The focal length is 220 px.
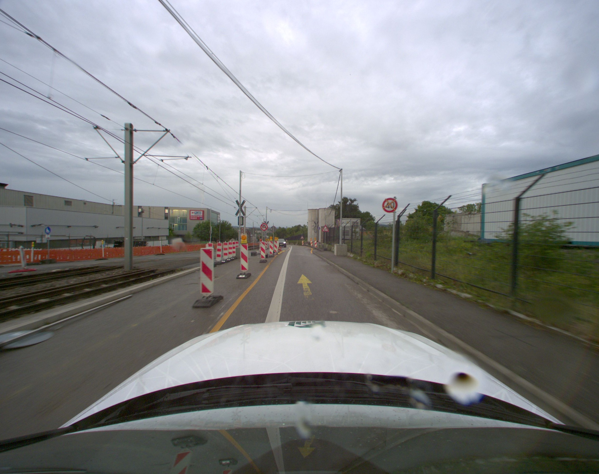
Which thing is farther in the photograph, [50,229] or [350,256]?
[50,229]

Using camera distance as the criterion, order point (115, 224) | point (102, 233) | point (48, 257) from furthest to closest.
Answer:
point (115, 224), point (102, 233), point (48, 257)

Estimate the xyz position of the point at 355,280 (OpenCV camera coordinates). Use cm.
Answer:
(173, 147, 742)

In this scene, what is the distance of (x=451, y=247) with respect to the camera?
10721 mm

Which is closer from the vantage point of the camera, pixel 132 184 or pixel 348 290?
pixel 348 290

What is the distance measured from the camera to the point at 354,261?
1314 cm

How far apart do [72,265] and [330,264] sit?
1486cm

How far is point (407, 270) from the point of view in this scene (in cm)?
823

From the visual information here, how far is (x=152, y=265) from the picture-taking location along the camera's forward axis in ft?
41.2

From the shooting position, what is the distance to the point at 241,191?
57.7 feet

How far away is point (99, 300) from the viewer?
5090 mm

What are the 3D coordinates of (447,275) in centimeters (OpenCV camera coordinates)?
(466, 126, 728)

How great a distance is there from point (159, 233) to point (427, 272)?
2705 inches

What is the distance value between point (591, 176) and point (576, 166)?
22.6 inches

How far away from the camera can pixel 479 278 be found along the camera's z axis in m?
5.80

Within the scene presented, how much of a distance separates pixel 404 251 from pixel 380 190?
191 inches

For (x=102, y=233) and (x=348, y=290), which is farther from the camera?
(x=102, y=233)

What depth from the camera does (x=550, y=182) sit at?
8194 millimetres

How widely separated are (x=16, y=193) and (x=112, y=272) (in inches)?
2066

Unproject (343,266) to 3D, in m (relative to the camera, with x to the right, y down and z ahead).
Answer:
(1.96, 1.48, 10.98)

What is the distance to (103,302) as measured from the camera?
207 inches

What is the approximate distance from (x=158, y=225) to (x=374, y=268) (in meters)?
65.3

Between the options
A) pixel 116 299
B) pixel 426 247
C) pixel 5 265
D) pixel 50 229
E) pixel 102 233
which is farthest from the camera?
pixel 102 233
